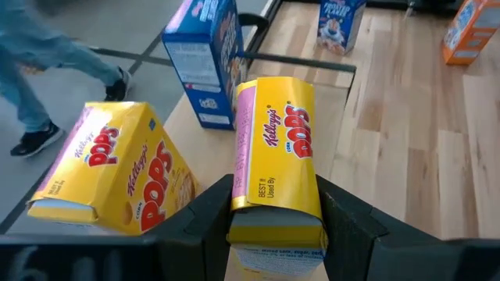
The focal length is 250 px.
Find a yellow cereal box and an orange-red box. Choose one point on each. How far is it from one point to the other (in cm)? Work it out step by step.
Yellow cereal box: pixel (119, 183), depth ≈ 13.4 cm
Orange-red box: pixel (474, 24), depth ≈ 42.7 cm
Offset across the image ≈ 50.2 cm
Depth offset = 42.7 - 13.4 = 29.3 cm
Distance = sqrt(offset across the image^2 + depth offset^2) = sqrt(50.2^2 + 29.3^2) = 58.1 cm
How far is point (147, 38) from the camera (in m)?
2.235
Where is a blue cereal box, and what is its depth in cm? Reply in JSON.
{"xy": [201, 36], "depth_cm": 18.7}
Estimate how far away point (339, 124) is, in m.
0.275
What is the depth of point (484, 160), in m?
0.384
